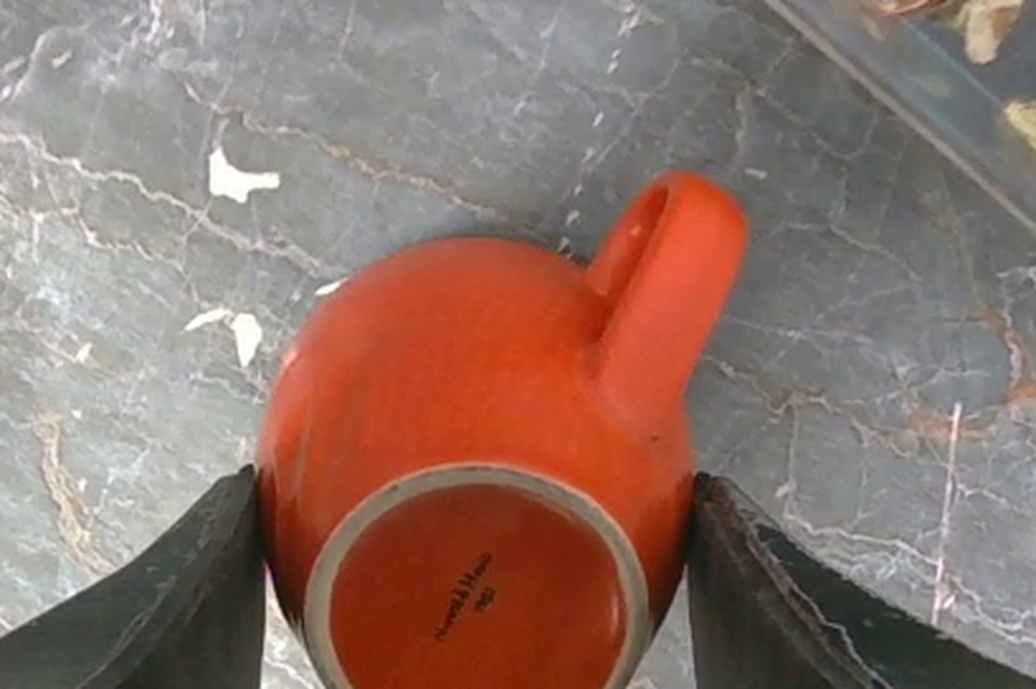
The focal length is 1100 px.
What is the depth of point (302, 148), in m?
0.167
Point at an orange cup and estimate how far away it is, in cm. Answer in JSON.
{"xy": [474, 459], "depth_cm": 11.6}
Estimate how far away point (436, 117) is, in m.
0.166
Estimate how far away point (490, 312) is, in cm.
13.3
